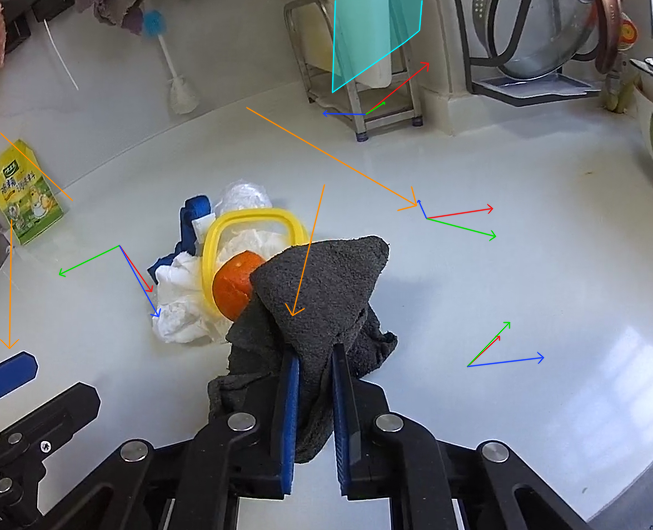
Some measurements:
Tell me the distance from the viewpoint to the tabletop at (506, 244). 0.20 meters
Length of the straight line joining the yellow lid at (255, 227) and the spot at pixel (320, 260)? 0.10 meters
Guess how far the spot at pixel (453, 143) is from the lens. 0.31 meters
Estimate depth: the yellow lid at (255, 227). 0.21 meters
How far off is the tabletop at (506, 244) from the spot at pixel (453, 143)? 0.15 meters
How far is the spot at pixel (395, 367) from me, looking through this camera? 0.16 meters
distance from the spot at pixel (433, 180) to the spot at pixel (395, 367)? 0.17 meters
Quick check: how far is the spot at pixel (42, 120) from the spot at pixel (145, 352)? 0.50 meters
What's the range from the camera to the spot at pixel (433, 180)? 0.27 meters
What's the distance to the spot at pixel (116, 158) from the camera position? 0.47 meters
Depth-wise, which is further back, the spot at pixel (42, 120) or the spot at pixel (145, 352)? The spot at pixel (42, 120)
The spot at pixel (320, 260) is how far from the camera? 0.13 meters
